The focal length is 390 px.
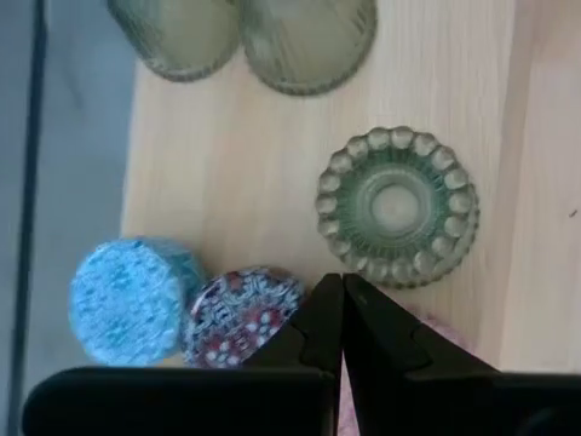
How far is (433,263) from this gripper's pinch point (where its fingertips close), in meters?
0.06

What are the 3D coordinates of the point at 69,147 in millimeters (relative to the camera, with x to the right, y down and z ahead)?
(-824, -264, 1481)

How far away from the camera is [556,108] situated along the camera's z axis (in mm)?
291

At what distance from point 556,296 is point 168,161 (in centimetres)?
29.2

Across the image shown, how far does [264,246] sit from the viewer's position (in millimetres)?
203

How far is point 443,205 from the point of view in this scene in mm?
153

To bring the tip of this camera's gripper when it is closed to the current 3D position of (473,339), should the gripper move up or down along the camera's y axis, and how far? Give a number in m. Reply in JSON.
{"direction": "down", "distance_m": 0.035}

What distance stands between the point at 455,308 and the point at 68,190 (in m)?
1.59

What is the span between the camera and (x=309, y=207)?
0.20 m

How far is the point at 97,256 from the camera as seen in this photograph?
182mm

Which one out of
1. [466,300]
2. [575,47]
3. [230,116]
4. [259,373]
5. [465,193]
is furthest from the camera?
[575,47]

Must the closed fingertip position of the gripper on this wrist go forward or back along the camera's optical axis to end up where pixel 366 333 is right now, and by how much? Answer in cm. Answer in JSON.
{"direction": "back", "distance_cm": 3.4}

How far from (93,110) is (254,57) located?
1478 millimetres

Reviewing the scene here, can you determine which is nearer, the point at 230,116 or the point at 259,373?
the point at 259,373

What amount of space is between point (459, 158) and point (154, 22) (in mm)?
155

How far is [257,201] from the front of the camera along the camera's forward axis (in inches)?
8.07

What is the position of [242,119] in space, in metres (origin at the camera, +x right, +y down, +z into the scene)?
(-0.025, -0.052, 0.208)

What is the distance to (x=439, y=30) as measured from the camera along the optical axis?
0.595 ft

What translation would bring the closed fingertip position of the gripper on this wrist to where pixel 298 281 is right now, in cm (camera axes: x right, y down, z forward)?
(-1.0, 0.7, 5.7)

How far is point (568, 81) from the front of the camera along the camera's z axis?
0.948ft

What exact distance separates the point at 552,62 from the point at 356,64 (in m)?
0.20

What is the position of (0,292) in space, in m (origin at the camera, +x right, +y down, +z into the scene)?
(-1.149, 0.296, 1.571)

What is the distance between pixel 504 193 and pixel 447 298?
16.7 cm

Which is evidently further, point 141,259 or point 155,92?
point 155,92

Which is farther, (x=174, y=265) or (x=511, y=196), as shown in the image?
(x=511, y=196)

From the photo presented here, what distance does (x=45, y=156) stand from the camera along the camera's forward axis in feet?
4.98

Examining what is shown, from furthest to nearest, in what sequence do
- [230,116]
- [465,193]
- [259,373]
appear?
1. [230,116]
2. [465,193]
3. [259,373]
